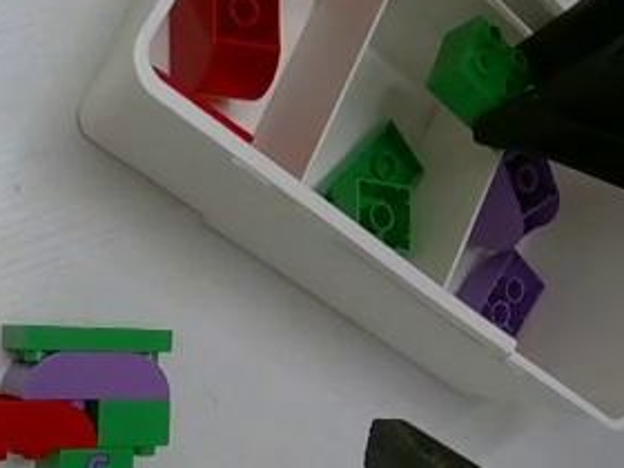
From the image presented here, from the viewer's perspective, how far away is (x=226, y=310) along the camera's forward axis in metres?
0.408

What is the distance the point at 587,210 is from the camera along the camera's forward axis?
51.3 centimetres

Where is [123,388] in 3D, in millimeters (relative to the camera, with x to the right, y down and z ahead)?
(-75, 62, 341)

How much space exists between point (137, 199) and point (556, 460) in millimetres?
299

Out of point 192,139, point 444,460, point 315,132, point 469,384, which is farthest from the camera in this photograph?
point 469,384

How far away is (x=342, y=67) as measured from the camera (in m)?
0.384

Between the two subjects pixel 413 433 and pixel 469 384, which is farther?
pixel 469 384

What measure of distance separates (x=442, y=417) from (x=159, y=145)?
0.231 meters

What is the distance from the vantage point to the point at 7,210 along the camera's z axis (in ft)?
1.150

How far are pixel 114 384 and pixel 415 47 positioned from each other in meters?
0.231

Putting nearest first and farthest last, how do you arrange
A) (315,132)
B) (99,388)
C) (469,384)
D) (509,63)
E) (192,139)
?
(192,139)
(99,388)
(315,132)
(509,63)
(469,384)

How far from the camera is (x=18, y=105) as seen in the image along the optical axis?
358mm

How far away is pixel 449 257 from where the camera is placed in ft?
1.326

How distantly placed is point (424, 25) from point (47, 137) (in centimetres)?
19.0

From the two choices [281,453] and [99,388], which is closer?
[99,388]

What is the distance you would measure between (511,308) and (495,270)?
0.078 feet

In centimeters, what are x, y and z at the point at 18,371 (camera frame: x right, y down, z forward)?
(-11.5, 5.3, 32.9)

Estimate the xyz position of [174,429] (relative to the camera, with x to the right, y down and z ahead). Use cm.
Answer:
(-6.2, 8.8, 38.7)

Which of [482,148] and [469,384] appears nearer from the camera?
[482,148]

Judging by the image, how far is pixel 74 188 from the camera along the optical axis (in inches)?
14.53

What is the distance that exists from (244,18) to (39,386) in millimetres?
174

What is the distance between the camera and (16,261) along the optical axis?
351 mm

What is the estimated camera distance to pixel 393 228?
431 millimetres
